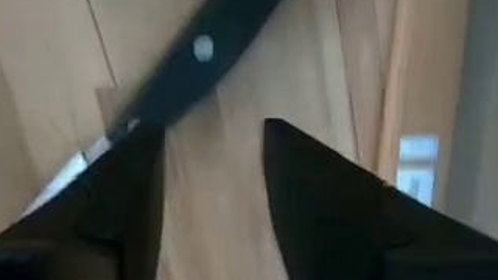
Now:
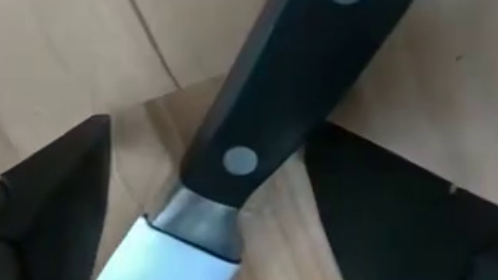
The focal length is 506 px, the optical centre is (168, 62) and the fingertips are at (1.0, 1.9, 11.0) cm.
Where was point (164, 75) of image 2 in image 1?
[109, 77]
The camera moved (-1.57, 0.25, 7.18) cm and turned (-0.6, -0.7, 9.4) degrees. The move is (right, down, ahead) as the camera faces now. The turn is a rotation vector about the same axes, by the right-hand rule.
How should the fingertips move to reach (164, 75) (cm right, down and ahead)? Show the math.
Match in image 1: (109, 77)
Lens distortion: small
With the camera's turn undone = (109, 77) rotated by (0.6, 0.7, -9.4) degrees = (118, 81)
Shift in x = 118 - 164 = -46 px
Pixels from centre = 118 - 168 = -50 px
Depth = (focal length * move right - pixels from centre * move ahead) / shift = (506 * (-1.57) - (-50) * 7.18) / (-46) = (-794.42 - (-359)) / (-46) = -435.42 / (-46) = 9.5 cm
Right of the camera = (x - centre x) * depth / focal length = (164 - 168) * 9.5 / 506 = -0.1 cm
Down from the camera = (y - centre y) * depth / focal length = (75 - 62) * 9.5 / 506 = 0.2 cm
Offset = (right, down, depth) - fingertips = (-0.1, 0.2, 9.5) - (1.0, 1.9, 11.0) = (-1.1, -1.7, -1.5) cm
Between the fingers? no
